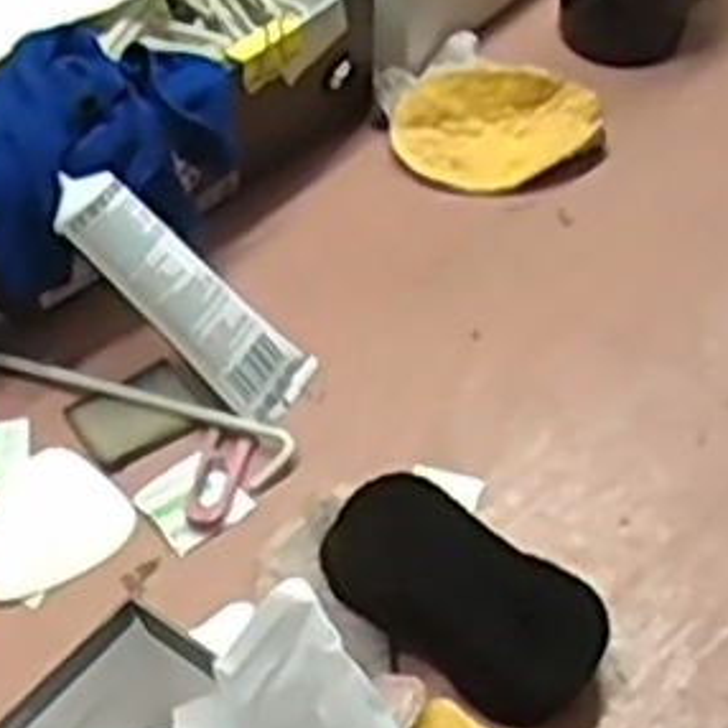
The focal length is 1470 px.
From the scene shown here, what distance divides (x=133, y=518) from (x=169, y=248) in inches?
5.07

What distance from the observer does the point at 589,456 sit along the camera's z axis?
708mm

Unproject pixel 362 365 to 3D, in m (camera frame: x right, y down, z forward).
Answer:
(0.000, 0.001, 0.750)

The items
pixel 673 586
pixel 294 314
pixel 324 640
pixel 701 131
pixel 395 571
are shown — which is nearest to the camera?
pixel 324 640

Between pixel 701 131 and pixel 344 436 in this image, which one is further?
pixel 701 131

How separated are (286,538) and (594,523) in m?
0.145

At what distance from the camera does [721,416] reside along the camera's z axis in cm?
73.5

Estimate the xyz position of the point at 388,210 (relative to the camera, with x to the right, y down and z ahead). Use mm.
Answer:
(14, -84, 822)

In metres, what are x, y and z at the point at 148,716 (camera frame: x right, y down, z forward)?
(-0.085, 0.140, 0.575)

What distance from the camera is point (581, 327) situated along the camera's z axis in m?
0.768

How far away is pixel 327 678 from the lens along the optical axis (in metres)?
0.460

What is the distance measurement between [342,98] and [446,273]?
0.129 meters

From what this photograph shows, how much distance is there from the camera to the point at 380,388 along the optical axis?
0.741 metres

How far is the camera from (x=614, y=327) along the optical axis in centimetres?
77.2

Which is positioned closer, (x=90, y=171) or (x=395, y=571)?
(x=395, y=571)

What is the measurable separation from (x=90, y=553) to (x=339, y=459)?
12.5cm

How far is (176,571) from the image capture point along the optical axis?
26.45 inches

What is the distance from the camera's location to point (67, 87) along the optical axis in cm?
71.1

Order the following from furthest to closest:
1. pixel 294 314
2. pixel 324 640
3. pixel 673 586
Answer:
pixel 294 314 > pixel 673 586 > pixel 324 640

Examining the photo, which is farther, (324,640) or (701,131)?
(701,131)

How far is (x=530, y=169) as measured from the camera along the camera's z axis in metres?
0.829

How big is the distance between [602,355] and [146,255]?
0.776 ft

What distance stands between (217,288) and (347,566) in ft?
0.550
